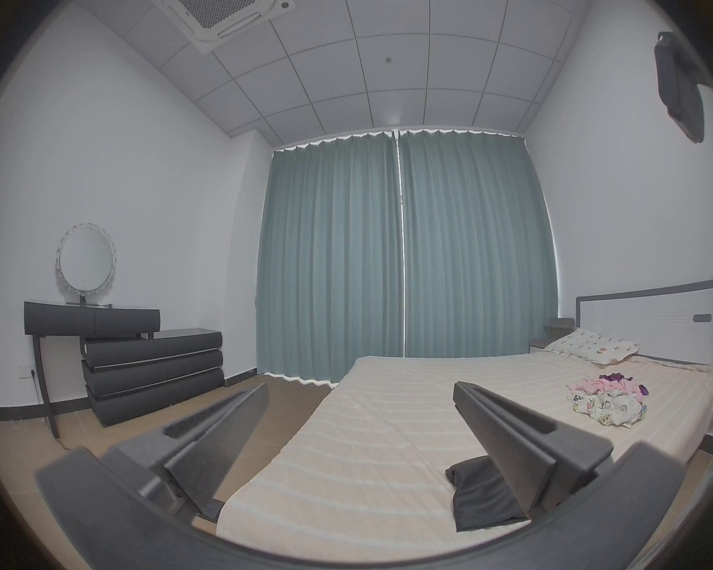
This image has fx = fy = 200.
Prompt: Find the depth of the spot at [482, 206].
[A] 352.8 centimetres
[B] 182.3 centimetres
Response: [B]

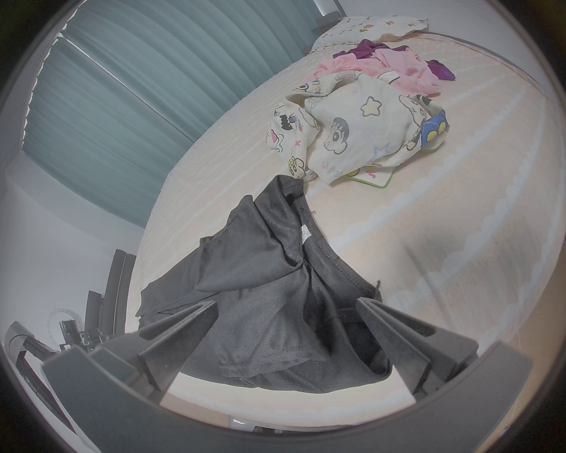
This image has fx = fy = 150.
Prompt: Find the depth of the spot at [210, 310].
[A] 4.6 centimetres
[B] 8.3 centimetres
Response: [B]

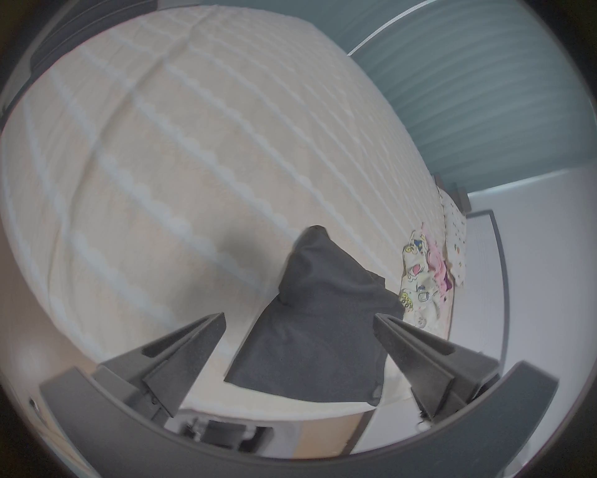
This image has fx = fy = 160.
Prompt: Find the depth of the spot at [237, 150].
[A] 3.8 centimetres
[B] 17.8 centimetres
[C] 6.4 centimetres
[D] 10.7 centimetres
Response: [B]

